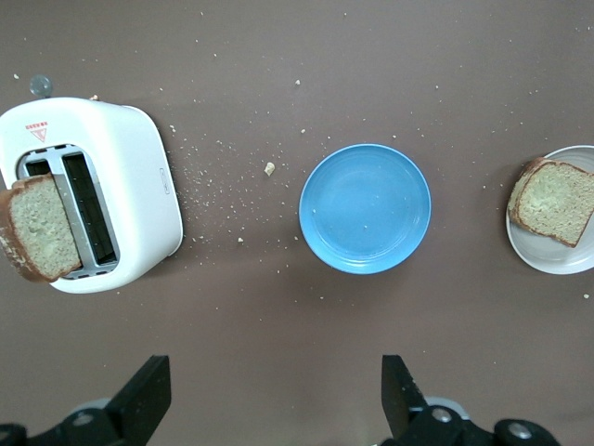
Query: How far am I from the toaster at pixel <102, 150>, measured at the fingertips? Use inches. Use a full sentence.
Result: The toaster at pixel <102, 150> is located 13 in from the end effector's fingertips.
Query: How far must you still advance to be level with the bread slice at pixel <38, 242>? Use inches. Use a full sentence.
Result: The approach-axis offset between the TCP and the bread slice at pixel <38, 242> is 8 in.
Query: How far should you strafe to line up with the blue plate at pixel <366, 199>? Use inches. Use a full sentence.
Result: The off-center distance of the blue plate at pixel <366, 199> from the gripper centerline is 4 in right.
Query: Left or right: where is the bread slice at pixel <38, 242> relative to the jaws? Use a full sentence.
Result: In this image, the bread slice at pixel <38, 242> sits on the gripper's left.
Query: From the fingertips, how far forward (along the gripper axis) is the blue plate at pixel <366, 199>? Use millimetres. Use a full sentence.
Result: The gripper's remaining advance to be level with the blue plate at pixel <366, 199> is 397 mm.
